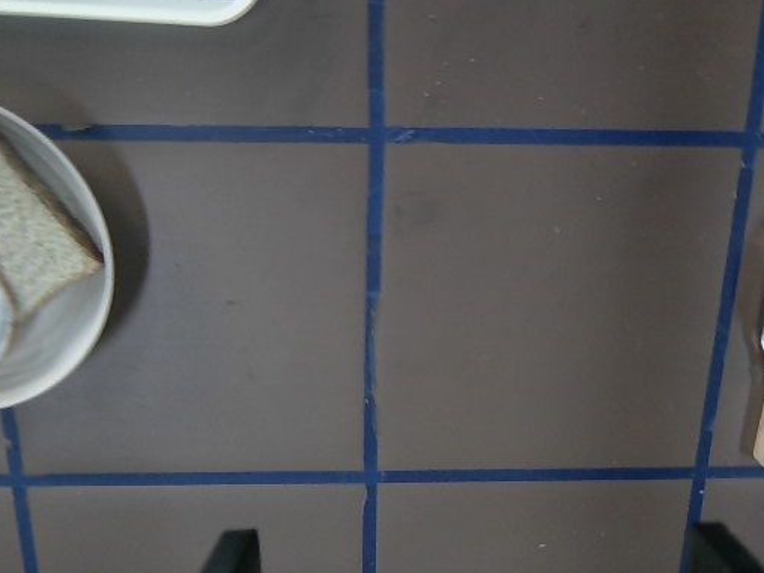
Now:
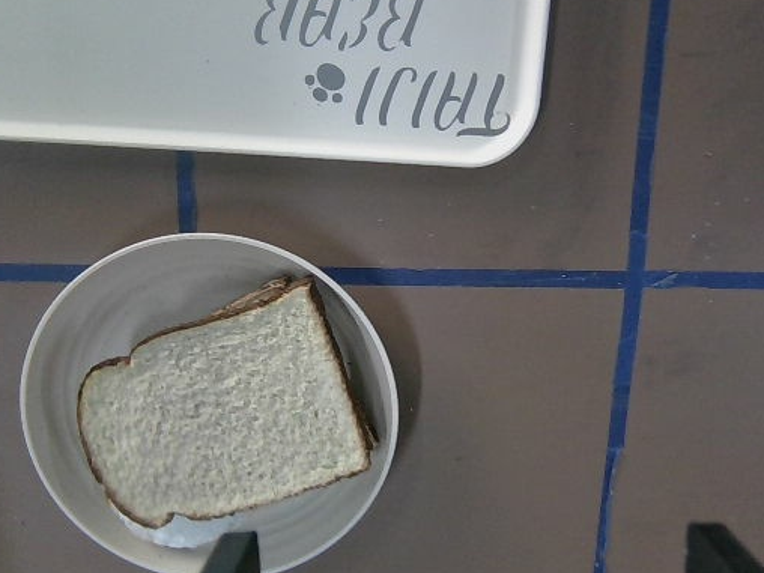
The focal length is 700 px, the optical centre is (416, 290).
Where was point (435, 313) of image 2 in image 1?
[199, 167]
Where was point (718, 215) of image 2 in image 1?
[447, 75]
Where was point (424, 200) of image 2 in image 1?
[179, 61]
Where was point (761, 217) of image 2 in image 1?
[487, 76]
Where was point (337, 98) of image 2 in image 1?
out of view
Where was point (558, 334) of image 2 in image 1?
[312, 186]
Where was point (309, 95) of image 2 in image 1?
out of view
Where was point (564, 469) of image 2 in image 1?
[329, 313]
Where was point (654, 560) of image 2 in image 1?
[418, 396]
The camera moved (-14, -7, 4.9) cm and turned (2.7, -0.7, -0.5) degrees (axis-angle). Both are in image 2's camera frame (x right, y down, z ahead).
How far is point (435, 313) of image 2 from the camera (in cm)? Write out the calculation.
Same point in image 1: (199, 167)
Lens distortion: small
With the camera's turn undone = (199, 167) rotated by (-2.7, 0.7, 0.5) degrees = (211, 199)
Disparity in x = 211 - 435 = -224 px
Pixels from centre = 211 - 416 = -205 px
Depth = (focal length * move right - pixels from centre * move ahead) / disparity = (700 * (-14) - (-205) * 4.9) / (-224) = (-9800 - (-1004.5)) / (-224) = -8795.5 / (-224) = 39.3 cm
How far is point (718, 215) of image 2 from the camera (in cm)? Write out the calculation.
Same point in image 1: (447, 75)
Lens distortion: small
With the camera's turn undone = (447, 75) rotated by (-2.7, 0.7, 0.5) degrees = (457, 111)
Disparity in x = 457 - 718 = -261 px
Pixels from centre = 457 - 416 = 41 px
Depth = (focal length * move right - pixels from centre * move ahead) / disparity = (700 * (-14) - 41 * 4.9) / (-261) = (-9800 - 200.9) / (-261) = -10000.9 / (-261) = 38.3 cm
